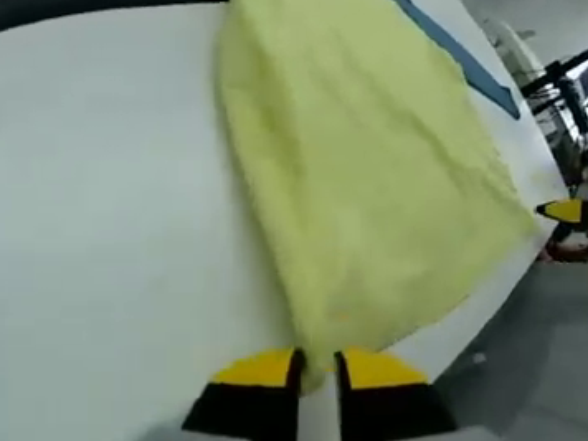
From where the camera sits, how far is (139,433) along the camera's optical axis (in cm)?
9.9

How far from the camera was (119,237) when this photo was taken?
121mm

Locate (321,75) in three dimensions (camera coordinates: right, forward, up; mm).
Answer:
(17, 214, 95)

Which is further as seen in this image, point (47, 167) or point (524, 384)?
point (524, 384)

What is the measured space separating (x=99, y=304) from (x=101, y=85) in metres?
0.097

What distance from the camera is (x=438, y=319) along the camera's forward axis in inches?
8.17

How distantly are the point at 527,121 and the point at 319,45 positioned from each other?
65.7 centimetres

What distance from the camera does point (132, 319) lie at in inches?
4.48

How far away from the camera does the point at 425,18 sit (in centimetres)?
43.4

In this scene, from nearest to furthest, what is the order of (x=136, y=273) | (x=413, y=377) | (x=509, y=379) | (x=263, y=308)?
(x=413, y=377)
(x=136, y=273)
(x=263, y=308)
(x=509, y=379)

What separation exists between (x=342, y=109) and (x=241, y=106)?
74 mm

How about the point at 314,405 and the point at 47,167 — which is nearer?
the point at 47,167

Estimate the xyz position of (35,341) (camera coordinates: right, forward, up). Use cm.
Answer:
(-8.9, 9.0, -4.2)

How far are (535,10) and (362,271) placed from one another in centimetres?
552.0

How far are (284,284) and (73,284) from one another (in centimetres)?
8.7

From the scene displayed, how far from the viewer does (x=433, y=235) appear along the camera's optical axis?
0.223 metres

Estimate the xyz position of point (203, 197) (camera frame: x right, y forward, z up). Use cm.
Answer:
(-3.9, 14.8, 1.0)

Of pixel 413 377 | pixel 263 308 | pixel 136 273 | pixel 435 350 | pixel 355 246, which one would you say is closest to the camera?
pixel 413 377

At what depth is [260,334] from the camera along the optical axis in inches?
5.50

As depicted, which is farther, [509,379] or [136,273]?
[509,379]

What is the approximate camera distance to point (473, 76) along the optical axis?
461mm

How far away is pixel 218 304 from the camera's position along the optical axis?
5.31 inches

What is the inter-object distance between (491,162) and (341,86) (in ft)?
0.756
